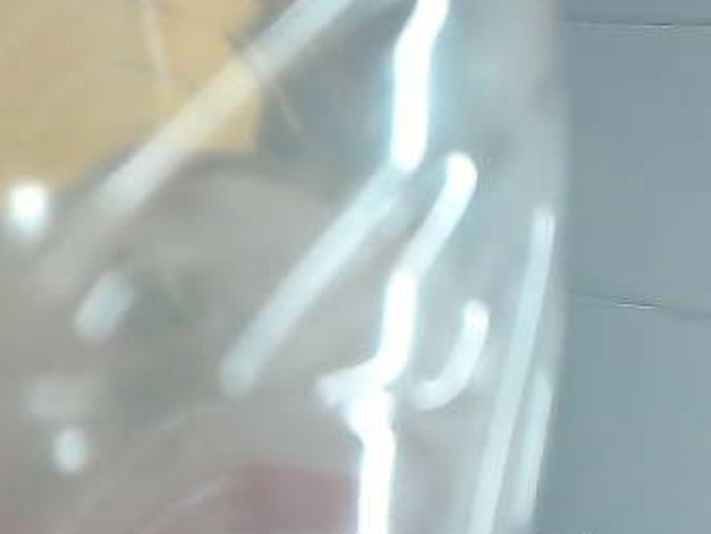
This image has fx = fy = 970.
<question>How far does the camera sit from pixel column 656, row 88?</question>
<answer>5.1 feet</answer>
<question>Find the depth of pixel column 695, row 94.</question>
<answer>5.1 feet</answer>
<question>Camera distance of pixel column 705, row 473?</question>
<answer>5.4 feet</answer>
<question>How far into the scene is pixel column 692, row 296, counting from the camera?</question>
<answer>5.2 feet</answer>
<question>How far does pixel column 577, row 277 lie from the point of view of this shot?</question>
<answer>5.3 feet</answer>
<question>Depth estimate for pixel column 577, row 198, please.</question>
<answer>5.2 feet</answer>
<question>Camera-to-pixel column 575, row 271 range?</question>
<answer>5.3 feet</answer>
